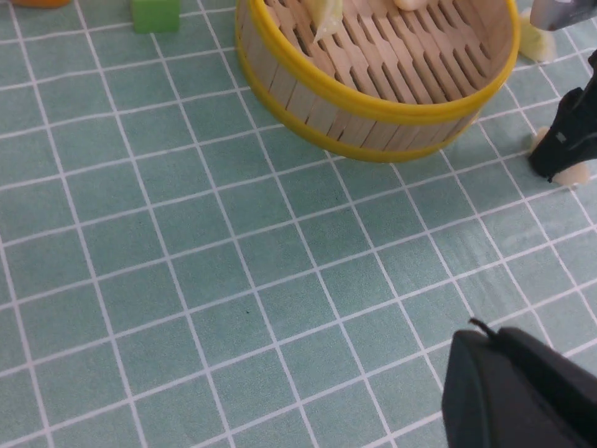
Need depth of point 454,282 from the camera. 16.3 in
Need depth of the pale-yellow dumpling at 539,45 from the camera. 21.1 in
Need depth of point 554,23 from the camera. 15.9 in
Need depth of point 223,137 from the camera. 16.2 in
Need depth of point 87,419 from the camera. 12.4 in
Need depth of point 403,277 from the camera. 15.9 in
